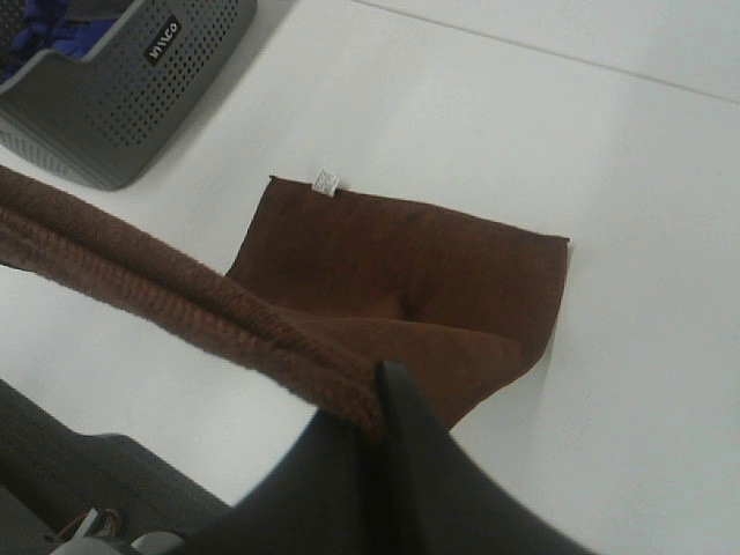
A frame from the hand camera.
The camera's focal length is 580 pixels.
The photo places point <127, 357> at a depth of 58.5 cm.
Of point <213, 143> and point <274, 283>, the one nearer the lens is point <274, 283>.
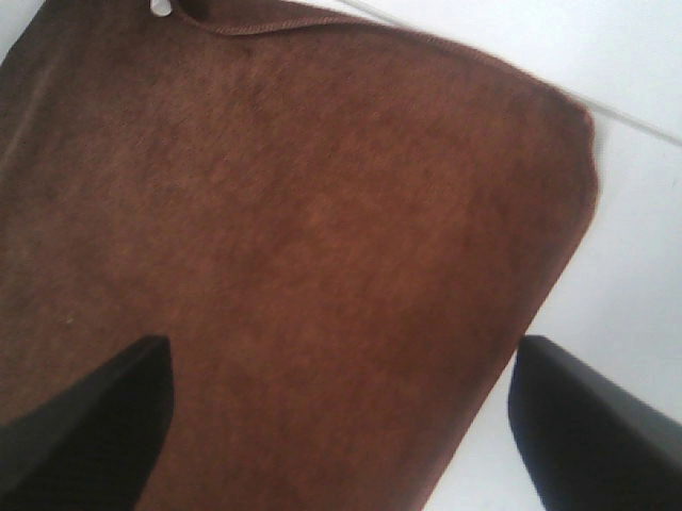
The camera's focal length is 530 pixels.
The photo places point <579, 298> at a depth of 24.4 cm.
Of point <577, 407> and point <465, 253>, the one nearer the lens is point <577, 407>.
